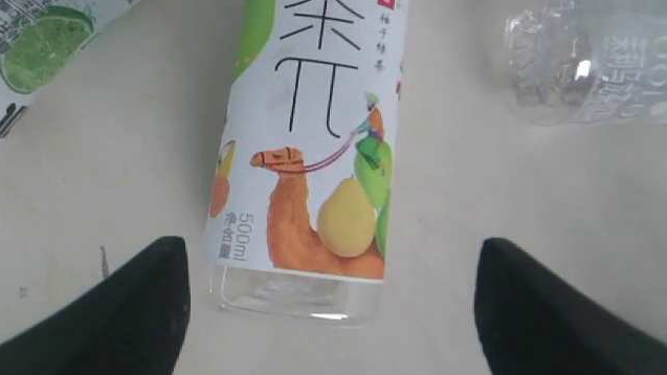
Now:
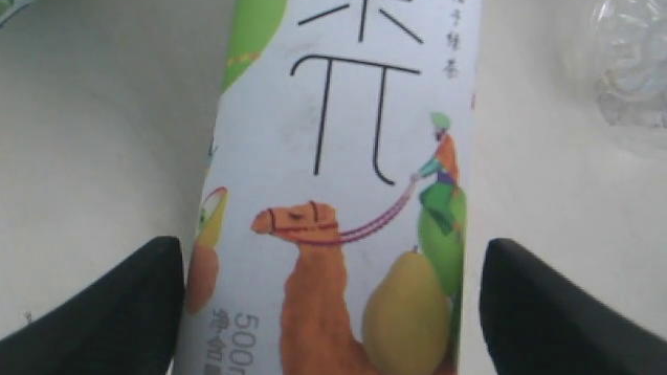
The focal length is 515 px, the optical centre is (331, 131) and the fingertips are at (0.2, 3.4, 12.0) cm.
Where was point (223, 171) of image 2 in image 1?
[233, 130]
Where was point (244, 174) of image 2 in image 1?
[246, 131]
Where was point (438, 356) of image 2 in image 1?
[367, 242]
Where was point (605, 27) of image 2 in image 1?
[509, 35]
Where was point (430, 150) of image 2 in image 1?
[364, 116]
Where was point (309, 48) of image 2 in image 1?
[287, 53]
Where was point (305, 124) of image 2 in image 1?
[283, 100]
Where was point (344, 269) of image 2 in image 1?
[306, 187]
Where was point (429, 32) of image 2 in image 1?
[365, 43]
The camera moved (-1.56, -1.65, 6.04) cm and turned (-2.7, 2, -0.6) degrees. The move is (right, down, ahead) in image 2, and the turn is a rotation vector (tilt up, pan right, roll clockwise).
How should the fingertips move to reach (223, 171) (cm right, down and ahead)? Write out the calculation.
Same point in image 1: (233, 130)
Lens distortion: small
Corrected for the turn = (233, 130) rotated by (2.7, -2, 0.6) degrees = (214, 104)
Shift in y = 104 - 171 = -67 px
Pixels from centre = 104 - 131 = -27 px
Depth = (focal length · move down - pixels from centre · move ahead) / shift = (515 · (-1.65) - (-27) · 6.04) / (-67) = (-849.75 - (-163.08)) / (-67) = -686.67 / (-67) = 10.2 cm
Right of the camera = (x - centre x) · depth / focal length = (223 - 331) · 10.2 / 515 = -2.1 cm
Down from the camera = (y - centre y) · depth / focal length = (171 - 131) · 10.2 / 515 = 0.8 cm
Offset = (right, down, depth) - fingertips = (-2.1, 0.8, 10.2) - (0.2, 3.4, 12.0) = (-2.3, -2.6, -1.8) cm
Is that point where the fingertips would close? no
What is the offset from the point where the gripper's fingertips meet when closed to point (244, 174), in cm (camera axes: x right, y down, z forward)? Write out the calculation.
Same point in image 1: (246, 131)
Lens distortion: small
Corrected for the turn = (246, 131) rotated by (2.7, -2, 0.6) degrees = (227, 106)
Shift in y = 106 - 174 = -68 px
Pixels from centre = 106 - 131 = -25 px
Depth = (focal length · move down - pixels from centre · move ahead) / shift = (515 · (-1.65) - (-25) · 6.04) / (-68) = (-849.75 - (-151)) / (-68) = -698.75 / (-68) = 10.3 cm
Right of the camera = (x - centre x) · depth / focal length = (244 - 331) · 10.3 / 515 = -1.7 cm
Down from the camera = (y - centre y) · depth / focal length = (174 - 131) · 10.3 / 515 = 0.9 cm
Offset = (right, down, depth) - fingertips = (-1.7, 0.9, 10.3) - (0.2, 3.4, 12.0) = (-1.9, -2.5, -1.7) cm
Is that point where the fingertips would close? no
